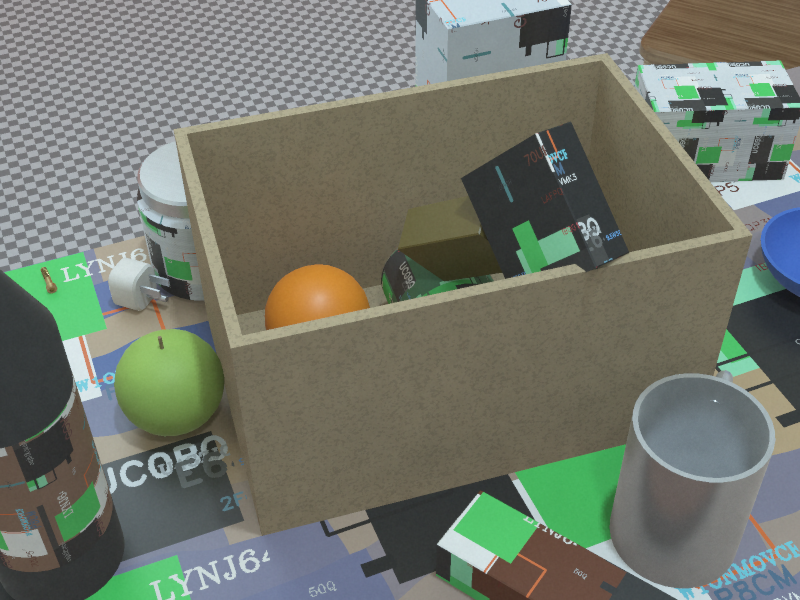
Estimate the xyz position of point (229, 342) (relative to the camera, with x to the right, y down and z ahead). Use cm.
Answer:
(-8.8, 2.2, 58.2)

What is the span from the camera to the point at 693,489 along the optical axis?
602 millimetres

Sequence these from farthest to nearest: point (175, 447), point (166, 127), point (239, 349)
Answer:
point (166, 127), point (175, 447), point (239, 349)

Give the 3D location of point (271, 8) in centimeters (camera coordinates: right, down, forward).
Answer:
(-34.0, -77.1, 297.4)

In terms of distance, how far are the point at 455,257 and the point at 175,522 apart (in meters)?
0.24

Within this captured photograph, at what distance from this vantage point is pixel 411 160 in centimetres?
78.0

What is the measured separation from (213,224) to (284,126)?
0.09m

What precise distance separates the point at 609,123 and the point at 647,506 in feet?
0.92

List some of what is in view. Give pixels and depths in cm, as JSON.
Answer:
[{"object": "box", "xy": [544, 206], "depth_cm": 62.6}]

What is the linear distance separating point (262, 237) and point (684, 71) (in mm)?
389

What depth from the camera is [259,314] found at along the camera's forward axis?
0.83 metres

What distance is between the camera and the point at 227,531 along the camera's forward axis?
2.297 ft

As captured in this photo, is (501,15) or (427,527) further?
(501,15)

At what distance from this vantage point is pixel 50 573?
25.11 inches

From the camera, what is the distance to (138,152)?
2.53m

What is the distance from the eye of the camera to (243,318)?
2.721 feet

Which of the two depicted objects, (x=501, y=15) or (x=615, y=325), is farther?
(x=501, y=15)

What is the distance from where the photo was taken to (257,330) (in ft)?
2.69
